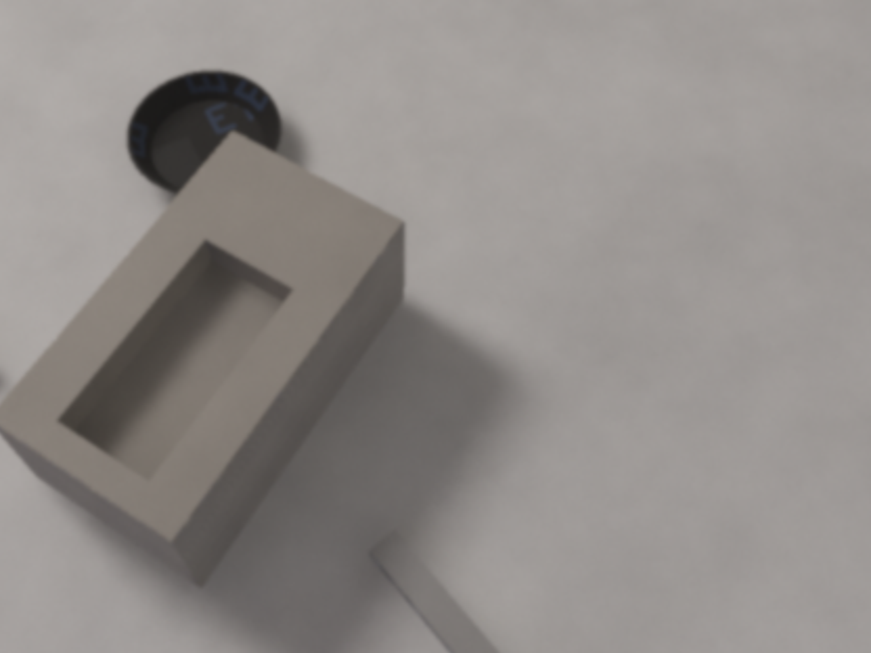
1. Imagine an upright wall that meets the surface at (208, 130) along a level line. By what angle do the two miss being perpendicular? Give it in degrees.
0
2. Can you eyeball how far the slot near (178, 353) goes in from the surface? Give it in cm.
1.4
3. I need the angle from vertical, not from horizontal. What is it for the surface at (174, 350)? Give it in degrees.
90
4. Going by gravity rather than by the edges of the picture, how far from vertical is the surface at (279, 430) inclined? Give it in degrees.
0
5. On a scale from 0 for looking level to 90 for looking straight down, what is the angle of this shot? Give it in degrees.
64
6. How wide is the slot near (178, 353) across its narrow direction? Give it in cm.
3.4
